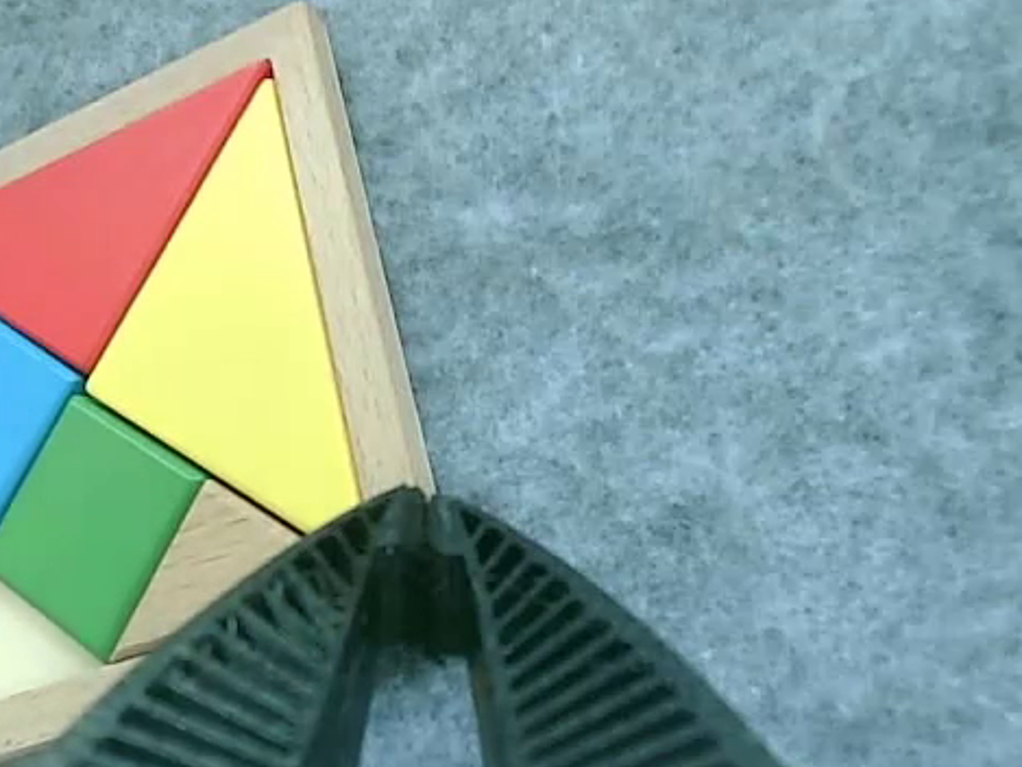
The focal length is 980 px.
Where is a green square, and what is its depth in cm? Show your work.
Location: (96, 513)
Opposite edges: (41, 612), (143, 434)
Size in pixels = √((143 − 41)² + (612 − 434)²) = 205 px
True size ≈ 3.4 cm
Distance = focal length × true size / size in pixels = 980 × 3.4 / 205 = 16.3 cm
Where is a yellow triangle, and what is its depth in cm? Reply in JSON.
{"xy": [227, 354], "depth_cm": 17.0}
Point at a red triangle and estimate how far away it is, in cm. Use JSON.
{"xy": [96, 223], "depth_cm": 18.9}
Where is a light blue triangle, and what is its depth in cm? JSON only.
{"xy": [18, 406], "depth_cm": 18.3}
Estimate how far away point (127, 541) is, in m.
0.166
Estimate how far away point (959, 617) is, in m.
0.130
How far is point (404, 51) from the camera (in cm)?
18.7
